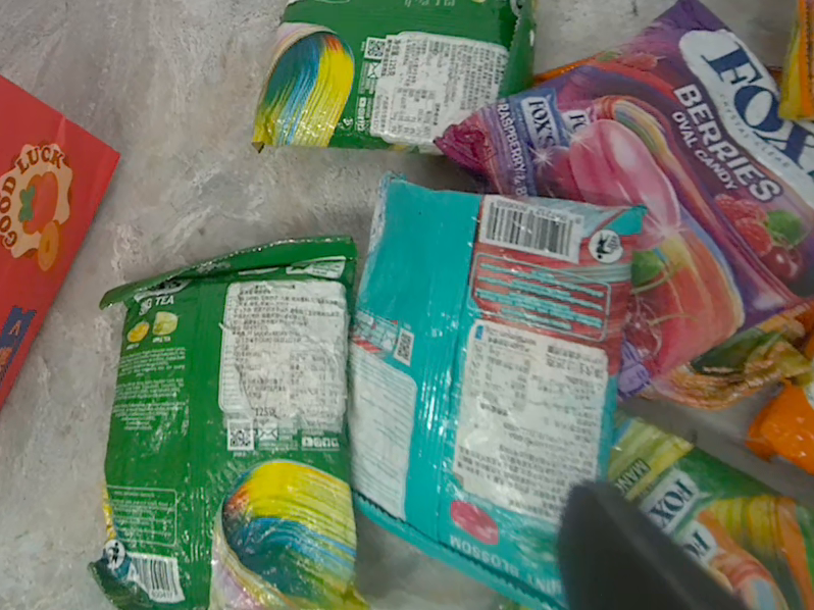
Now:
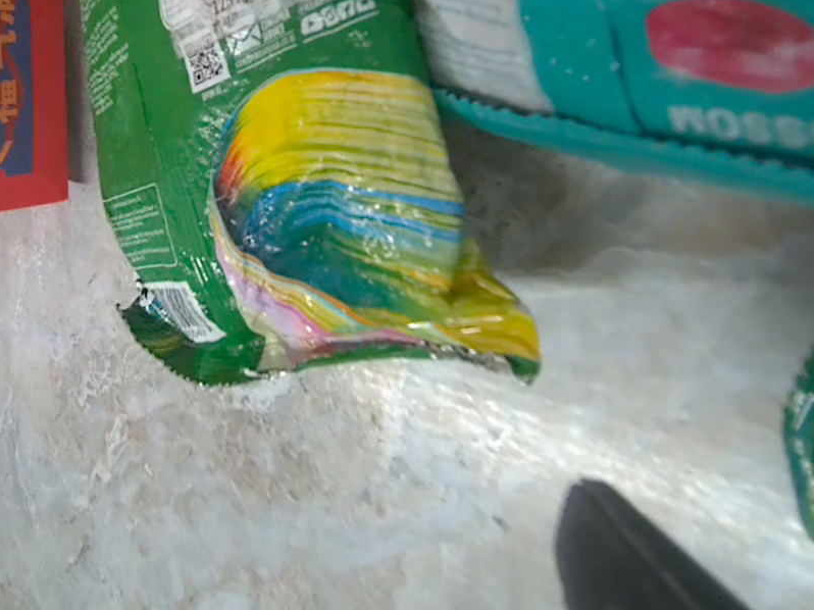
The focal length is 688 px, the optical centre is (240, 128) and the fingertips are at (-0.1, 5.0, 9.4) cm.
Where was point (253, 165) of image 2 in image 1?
[253, 501]
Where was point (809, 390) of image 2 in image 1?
out of view
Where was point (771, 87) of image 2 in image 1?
[483, 540]
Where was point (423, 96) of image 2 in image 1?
[350, 495]
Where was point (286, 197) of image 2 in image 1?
[270, 524]
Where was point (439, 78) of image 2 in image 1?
[356, 488]
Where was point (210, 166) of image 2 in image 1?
[225, 493]
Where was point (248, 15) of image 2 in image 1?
[274, 423]
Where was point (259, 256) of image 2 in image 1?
[238, 553]
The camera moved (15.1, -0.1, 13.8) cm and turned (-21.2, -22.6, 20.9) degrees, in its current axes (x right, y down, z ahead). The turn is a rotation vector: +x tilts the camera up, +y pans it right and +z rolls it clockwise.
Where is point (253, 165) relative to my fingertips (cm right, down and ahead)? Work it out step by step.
Same point in image 1: (253, 501)
Lens distortion: small
Corrected for the turn = (253, 501) rotated by (21.2, 22.6, -20.9) degrees = (612, 164)
Shift in x = 612 − 253 = 359 px
Pixels from centre = 612 − 240 = 372 px
Depth = (focal length × move right − pixels from centre × move ahead) / shift = (688 × 15.1 − 372 × 13.8) / 359 = (10388.8 − 5133.6) / 359 = 5255.2 / 359 = 14.6 cm
Right of the camera = (x − centre x) × depth / focal length = (253 − 240) × 14.6 / 688 = 0.3 cm
Down from the camera = (y − centre y) × depth / focal length = (165 − 128) × 14.6 / 688 = 0.8 cm
From the fingertips = (right, down, depth) − fingertips = (0.3, 0.8, 14.6) − (-0.1, 5.0, 9.4) = (0.4, -4.2, 5.2) cm
Between the fingers? no
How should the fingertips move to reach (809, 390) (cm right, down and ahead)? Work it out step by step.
Same point in image 1: out of view, so can't triangulate
Estimated depth ≈ 10.4 cm
Right of the camera ≈ 8.7 cm
Down from the camera ≈ 3.7 cm
From the fingertips = (right, down, depth) − fingertips = (8.7, 3.7, 10.4) − (-0.1, 5.0, 9.4) = (8.8, -1.3, 1.0) cm
Between the fingers? no
